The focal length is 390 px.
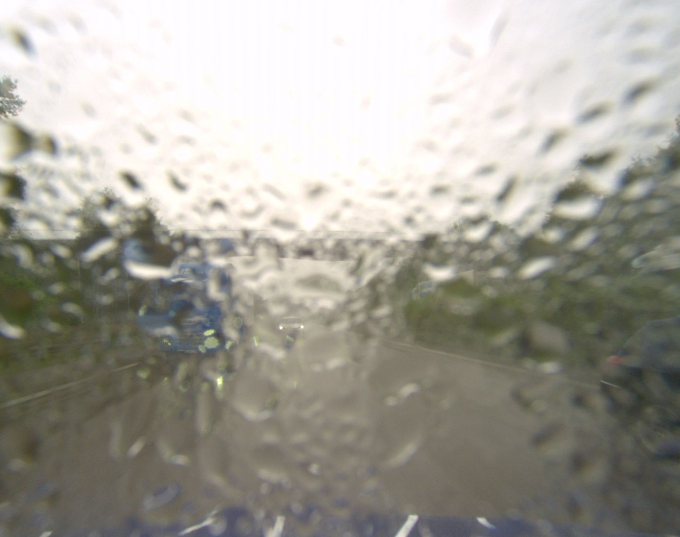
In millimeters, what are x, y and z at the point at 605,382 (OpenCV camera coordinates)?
(2737, 1233, 4477)

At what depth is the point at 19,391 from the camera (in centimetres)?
846

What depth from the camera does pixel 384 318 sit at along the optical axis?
29303 mm

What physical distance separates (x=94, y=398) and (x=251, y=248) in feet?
126

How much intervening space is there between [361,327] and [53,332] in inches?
916

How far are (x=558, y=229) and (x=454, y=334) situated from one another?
125ft

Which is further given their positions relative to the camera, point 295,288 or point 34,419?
point 34,419

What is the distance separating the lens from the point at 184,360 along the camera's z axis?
1376cm

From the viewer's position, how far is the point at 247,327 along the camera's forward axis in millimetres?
24021

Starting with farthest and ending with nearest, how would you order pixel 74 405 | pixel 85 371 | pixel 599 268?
pixel 599 268
pixel 85 371
pixel 74 405

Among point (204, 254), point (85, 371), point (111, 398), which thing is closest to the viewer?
point (111, 398)

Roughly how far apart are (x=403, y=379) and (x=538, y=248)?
53236 mm

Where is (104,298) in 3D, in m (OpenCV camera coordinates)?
(-14.66, 1.77, 22.22)

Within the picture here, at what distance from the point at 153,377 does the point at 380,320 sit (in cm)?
2304

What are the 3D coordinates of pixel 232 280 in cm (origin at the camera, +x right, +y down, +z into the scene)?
(-498, 56, 1721)

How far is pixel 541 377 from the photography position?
5.61 meters

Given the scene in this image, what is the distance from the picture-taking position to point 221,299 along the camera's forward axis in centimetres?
1436

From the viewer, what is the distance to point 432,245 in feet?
183

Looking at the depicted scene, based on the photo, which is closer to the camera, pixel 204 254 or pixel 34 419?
pixel 34 419

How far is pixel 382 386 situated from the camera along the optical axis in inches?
365

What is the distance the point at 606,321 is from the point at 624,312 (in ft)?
1.68

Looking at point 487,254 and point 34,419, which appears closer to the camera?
point 34,419

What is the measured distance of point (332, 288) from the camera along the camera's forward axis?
287cm
